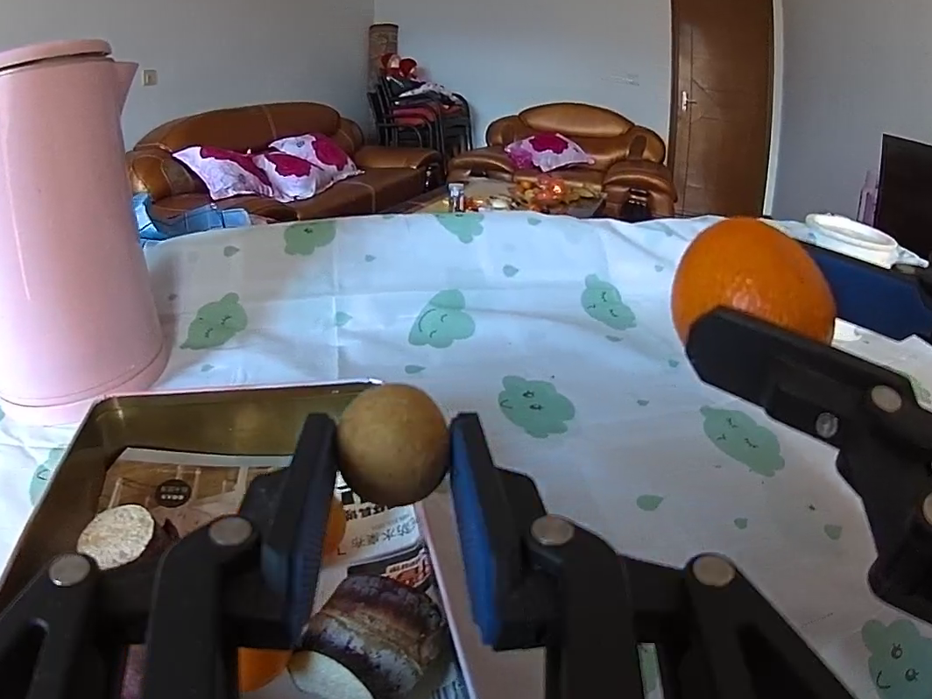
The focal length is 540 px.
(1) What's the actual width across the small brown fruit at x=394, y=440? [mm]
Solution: 23 mm
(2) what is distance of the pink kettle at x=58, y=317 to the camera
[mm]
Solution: 278 mm
